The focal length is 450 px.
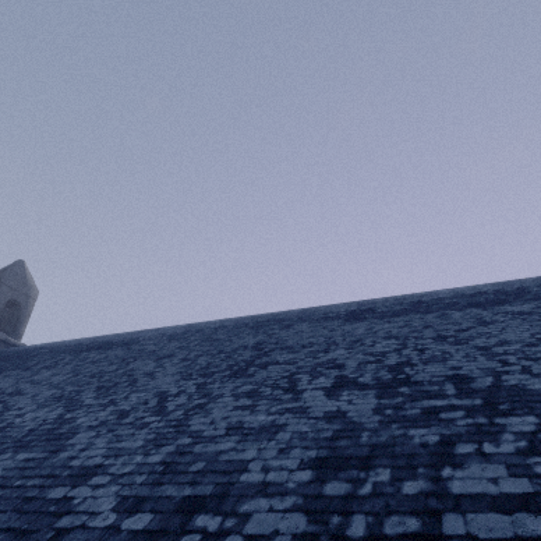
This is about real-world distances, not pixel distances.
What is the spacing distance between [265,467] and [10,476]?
4.44 m

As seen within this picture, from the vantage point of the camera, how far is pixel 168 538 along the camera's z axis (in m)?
5.02

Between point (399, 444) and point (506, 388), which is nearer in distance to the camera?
point (399, 444)

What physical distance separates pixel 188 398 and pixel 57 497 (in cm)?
268

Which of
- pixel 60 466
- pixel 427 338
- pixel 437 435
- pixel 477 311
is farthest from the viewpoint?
pixel 477 311

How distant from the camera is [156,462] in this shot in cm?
670

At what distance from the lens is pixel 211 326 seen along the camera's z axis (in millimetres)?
14104

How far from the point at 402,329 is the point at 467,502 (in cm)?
582

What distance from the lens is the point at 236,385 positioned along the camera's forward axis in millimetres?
8796

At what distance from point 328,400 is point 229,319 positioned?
7.29 meters

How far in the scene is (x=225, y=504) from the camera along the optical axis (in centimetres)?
531

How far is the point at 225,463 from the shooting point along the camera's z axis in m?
6.15

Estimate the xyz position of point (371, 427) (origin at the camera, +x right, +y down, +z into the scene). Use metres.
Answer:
(1.42, 2.19, 5.99)

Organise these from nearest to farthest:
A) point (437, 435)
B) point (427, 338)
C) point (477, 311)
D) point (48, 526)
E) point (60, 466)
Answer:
point (437, 435) → point (48, 526) → point (60, 466) → point (427, 338) → point (477, 311)

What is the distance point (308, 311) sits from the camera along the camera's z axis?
12.9 metres

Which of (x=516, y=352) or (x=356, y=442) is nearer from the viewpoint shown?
(x=356, y=442)

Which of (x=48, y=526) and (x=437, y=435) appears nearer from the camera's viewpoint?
(x=437, y=435)

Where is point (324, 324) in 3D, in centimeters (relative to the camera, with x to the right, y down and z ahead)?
(149, 148, 1177)

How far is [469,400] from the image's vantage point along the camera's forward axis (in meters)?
6.03

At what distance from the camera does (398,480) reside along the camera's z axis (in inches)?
189

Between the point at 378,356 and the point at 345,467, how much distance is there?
11.7 ft

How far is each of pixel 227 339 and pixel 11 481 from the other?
5.92 m

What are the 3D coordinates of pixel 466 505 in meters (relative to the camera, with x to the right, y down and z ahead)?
(1.95, 2.35, 4.16)
